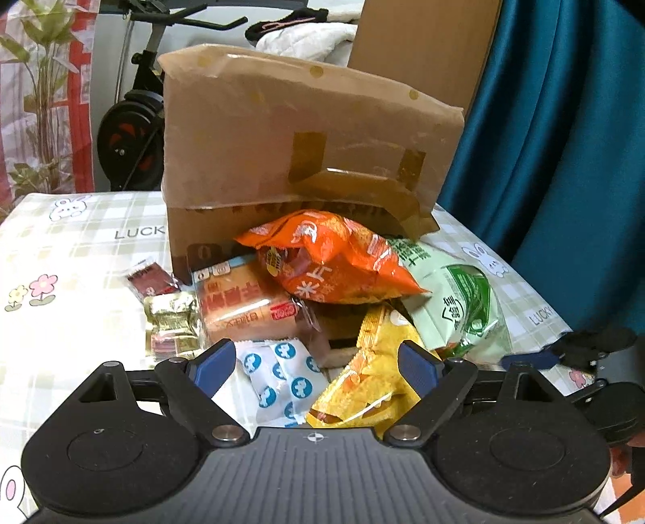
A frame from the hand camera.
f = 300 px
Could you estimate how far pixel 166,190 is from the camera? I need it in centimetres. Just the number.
22.4
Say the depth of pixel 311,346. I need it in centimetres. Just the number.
23.0
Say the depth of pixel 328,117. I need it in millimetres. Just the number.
220
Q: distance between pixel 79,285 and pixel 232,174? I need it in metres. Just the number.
0.214
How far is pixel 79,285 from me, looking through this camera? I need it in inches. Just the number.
9.9
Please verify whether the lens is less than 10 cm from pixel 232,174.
no
